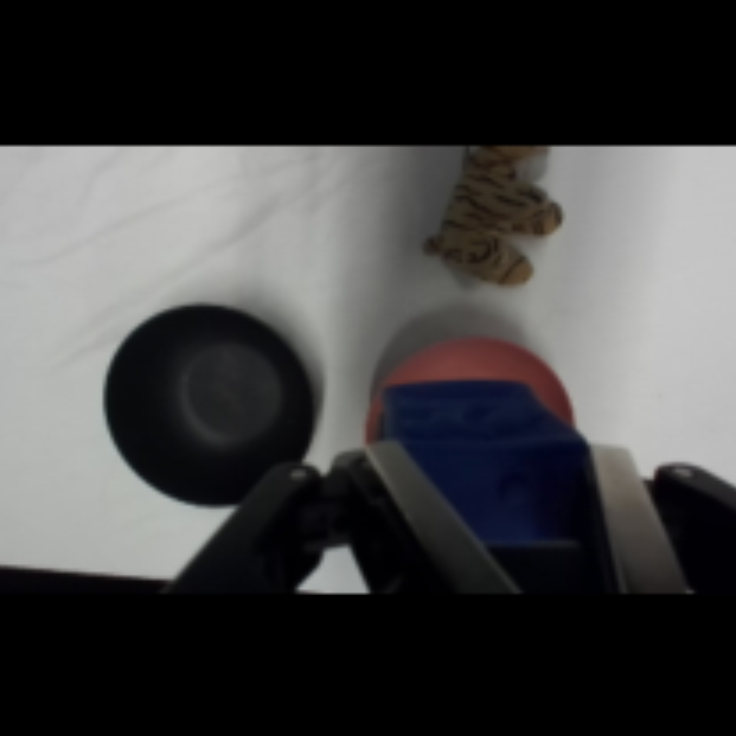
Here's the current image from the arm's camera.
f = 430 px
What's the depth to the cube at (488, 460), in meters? 0.117 m
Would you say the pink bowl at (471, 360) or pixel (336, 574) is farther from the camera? pixel (336, 574)
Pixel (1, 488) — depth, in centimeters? 43.3 cm
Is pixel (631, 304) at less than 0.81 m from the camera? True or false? true
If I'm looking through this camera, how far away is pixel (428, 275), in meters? 0.394 m
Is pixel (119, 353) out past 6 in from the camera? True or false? true
